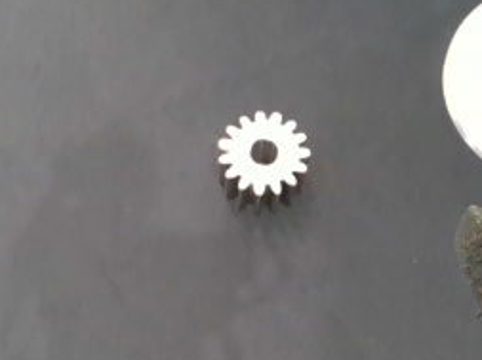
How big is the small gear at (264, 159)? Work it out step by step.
True span ~ 5.4 cm
Edges: (260, 113), (269, 205)
Span in the image = sqrt((269 - 260)**2 + (205 - 113)**2) = 92 px
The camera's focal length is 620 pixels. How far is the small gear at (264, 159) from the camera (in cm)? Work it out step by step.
Depth = focal length * true span / span in the image = 620 * 5.4 / 92 = 36.4 cm
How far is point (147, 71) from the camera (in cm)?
39.7
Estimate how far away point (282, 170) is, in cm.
34.6
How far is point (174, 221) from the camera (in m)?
0.368
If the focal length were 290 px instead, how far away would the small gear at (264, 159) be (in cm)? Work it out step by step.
Depth = focal length * true span / span in the image = 290 * 5.4 / 92 = 17.0 cm
